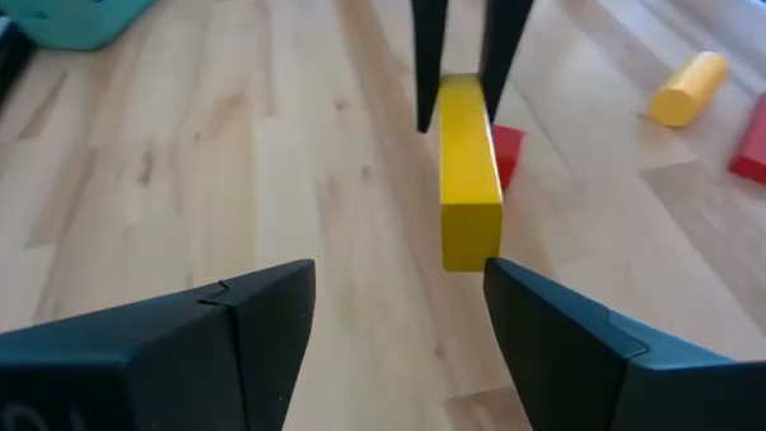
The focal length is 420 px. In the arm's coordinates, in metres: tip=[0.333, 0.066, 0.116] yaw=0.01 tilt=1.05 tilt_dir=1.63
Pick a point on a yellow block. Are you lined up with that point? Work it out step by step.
Yellow block: pixel (468, 175)
Going straight down, the gripper lands at: (402, 404)
Gap right in the image ≈ 0.020 m
Gap up in the image ≈ 0.025 m
Image right, in the arm's axes = (cos(yaw), sin(yaw)) = (cos(0.01), sin(0.01)) = (1.000, 0.010)
Image up, in the arm's axes = (-sin(yaw), cos(yaw)) = (-0.010, 1.000)
Move = gap right × image right + gap up × image up = 0.020 × (1.000, 0.010) + 0.025 × (-0.010, 1.000) = (0.020, 0.025) m
Target = tip + move = (0.333, 0.066) + (0.020, 0.025) = (0.353, 0.091) m
Length of the move = √(0.020² + 0.025²) = 0.032 m
Lined up (within 0.02 m)? 0.032 ≥ 0.02, so no
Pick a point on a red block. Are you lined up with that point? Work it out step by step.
Red block: pixel (508, 136)
Going straight down, the gripper lands at: (402, 404)
Gap right in the image ≈ 0.079 m
Gap up in the image ≈ 0.153 m
Image right, in the arm's axes = (cos(yaw), sin(yaw)) = (cos(0.01), sin(0.01)) = (1.000, 0.010)
Image up, in the arm's axes = (-sin(yaw), cos(yaw)) = (-0.010, 1.000)
Move = gap right × image right + gap up × image up = 0.079 × (1.000, 0.010) + 0.153 × (-0.010, 1.000) = (0.077, 0.154) m
Target = tip + move = (0.333, 0.066) + (0.077, 0.154) = (0.410, 0.220) m
Length of the move = √(0.077² + 0.154²) = 0.172 m
Lined up (within 0.02 m)? 0.172 ≥ 0.02, so no
